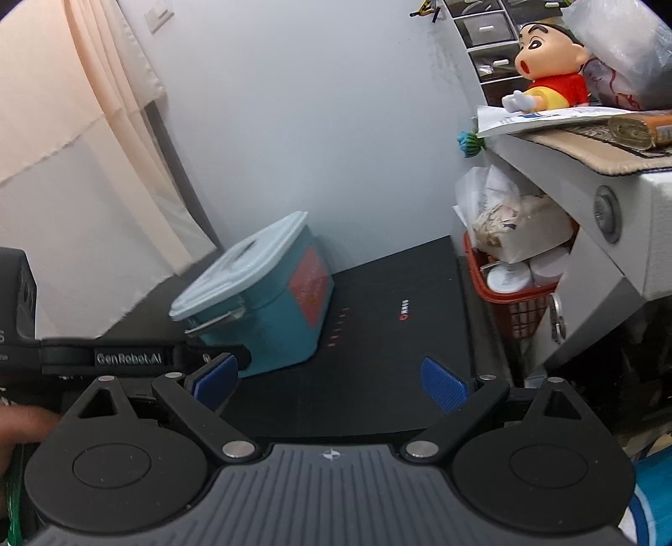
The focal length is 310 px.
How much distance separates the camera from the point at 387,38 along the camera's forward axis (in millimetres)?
405

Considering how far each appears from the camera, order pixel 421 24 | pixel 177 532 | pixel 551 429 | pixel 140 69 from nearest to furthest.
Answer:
pixel 177 532
pixel 551 429
pixel 421 24
pixel 140 69

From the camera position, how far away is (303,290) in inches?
18.43

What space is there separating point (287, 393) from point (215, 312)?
0.144 metres

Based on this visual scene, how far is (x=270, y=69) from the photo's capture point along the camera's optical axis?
49.2 centimetres

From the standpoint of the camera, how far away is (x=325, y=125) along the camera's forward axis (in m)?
0.530

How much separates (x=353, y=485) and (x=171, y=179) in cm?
75.5

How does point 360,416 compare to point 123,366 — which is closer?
point 123,366

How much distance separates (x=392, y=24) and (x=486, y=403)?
575 millimetres

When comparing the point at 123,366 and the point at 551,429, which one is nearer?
the point at 551,429

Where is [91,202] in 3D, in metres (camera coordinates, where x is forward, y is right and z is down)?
(0.415, -0.429, -0.148)

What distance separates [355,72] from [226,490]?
1.929ft

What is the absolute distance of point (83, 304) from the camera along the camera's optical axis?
0.349 m

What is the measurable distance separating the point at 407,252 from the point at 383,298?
0.152 metres

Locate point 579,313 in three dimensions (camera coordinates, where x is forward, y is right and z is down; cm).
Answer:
(13.1, 13.5, 1.6)

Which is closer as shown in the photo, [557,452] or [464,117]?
[557,452]

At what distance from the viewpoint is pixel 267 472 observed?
0.165 ft

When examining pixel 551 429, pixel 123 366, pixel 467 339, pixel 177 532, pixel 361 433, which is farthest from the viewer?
pixel 467 339

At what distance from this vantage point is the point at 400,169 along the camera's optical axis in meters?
0.532

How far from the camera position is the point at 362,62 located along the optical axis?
1.458 feet

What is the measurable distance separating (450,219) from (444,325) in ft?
0.871

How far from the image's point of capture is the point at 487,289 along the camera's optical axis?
0.310 metres

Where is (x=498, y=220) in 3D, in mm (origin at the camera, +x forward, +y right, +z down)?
(292, 175, -69)
